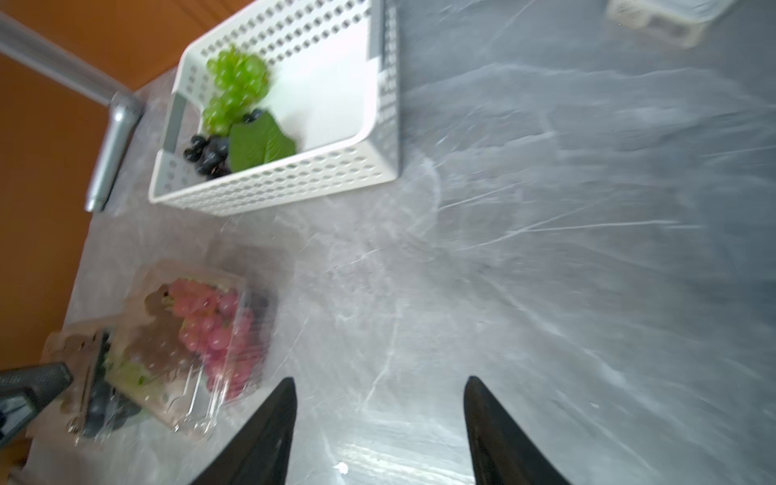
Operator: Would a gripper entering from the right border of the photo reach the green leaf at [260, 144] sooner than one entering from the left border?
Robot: no
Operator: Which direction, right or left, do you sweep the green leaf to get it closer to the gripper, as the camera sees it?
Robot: right
